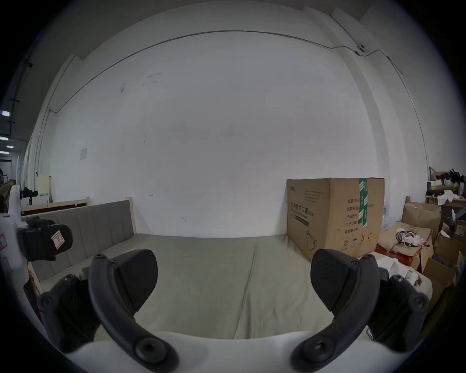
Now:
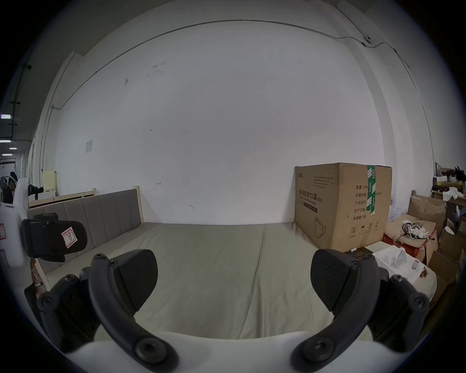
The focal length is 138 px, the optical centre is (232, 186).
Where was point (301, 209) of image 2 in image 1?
[293, 222]
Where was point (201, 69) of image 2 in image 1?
[195, 80]
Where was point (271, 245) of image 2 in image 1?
[263, 258]
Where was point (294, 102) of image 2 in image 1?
[287, 115]
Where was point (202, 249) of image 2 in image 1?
[194, 262]
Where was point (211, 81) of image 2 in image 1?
[205, 93]
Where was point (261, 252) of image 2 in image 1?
[252, 266]
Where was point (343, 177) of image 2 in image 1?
[333, 192]
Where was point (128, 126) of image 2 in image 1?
[122, 135]
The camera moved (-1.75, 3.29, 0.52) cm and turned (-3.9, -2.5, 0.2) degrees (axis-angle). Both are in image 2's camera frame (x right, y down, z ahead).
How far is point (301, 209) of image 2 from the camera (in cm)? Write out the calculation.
In image 1: (293, 222)
Lens distortion: too large to triangulate
Depth by eye ≈ 99.1 cm
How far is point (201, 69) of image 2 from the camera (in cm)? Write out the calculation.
In image 1: (195, 80)
Lens distortion: too large to triangulate
Depth by eye ≈ 106.1 cm
